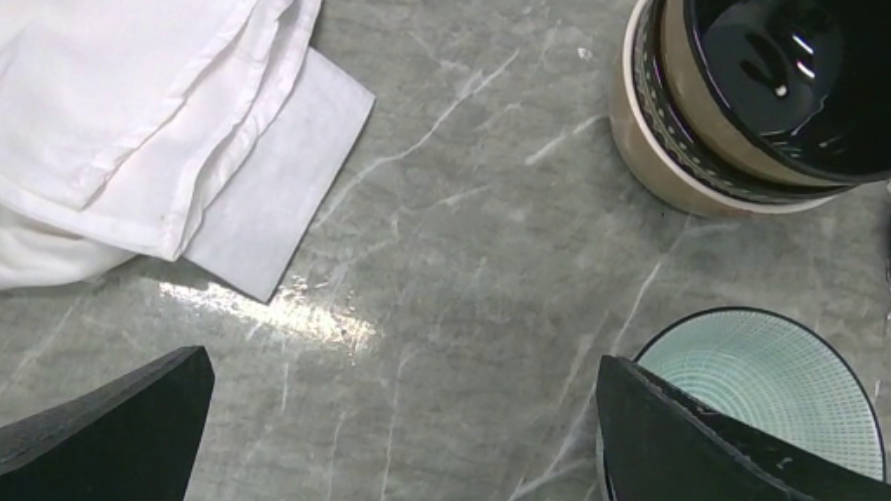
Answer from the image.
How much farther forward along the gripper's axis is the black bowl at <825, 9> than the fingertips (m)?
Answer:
0.175 metres from the fingertips.
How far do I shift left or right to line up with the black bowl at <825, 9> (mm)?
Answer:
Looks like 161 millimetres right.
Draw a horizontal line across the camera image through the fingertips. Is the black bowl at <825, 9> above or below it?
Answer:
The black bowl at <825, 9> appears above the fingertips in the camera image.
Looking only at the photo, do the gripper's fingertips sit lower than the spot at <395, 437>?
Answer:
No.
